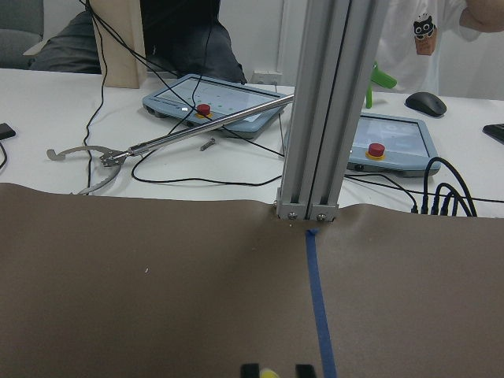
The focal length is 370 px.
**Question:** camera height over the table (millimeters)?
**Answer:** 277 millimeters

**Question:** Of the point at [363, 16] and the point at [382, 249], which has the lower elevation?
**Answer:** the point at [382, 249]

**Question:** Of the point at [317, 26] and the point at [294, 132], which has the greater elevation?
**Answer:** the point at [317, 26]

